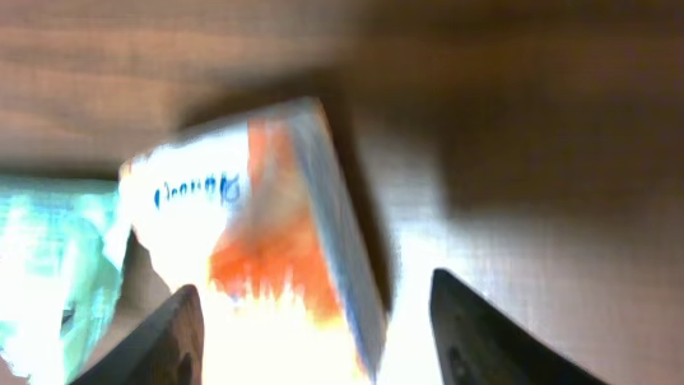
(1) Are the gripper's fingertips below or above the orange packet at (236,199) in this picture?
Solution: Below
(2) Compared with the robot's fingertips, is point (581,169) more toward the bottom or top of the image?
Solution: Top
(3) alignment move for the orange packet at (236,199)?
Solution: Left 16 millimeters and up 23 millimeters
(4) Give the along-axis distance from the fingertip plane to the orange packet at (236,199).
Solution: About 11 millimeters
